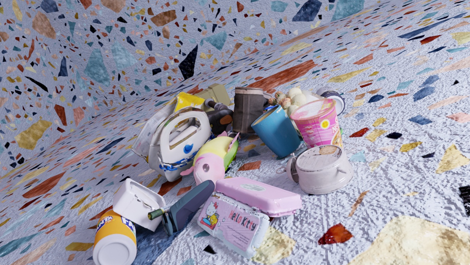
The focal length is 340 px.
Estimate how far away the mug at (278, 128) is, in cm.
80.9
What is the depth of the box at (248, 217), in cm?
61.7
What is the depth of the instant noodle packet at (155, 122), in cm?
98.3
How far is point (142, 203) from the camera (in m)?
0.706
